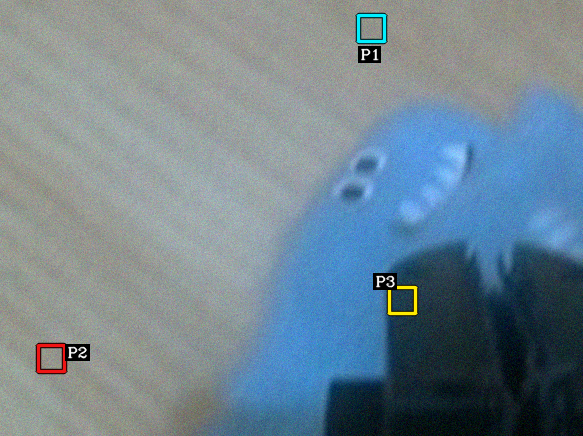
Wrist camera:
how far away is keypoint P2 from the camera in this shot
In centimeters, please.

Maybe 16.4cm.

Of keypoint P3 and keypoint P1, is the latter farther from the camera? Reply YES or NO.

YES

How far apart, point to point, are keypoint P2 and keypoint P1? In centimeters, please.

About 9.4cm, straight-line.

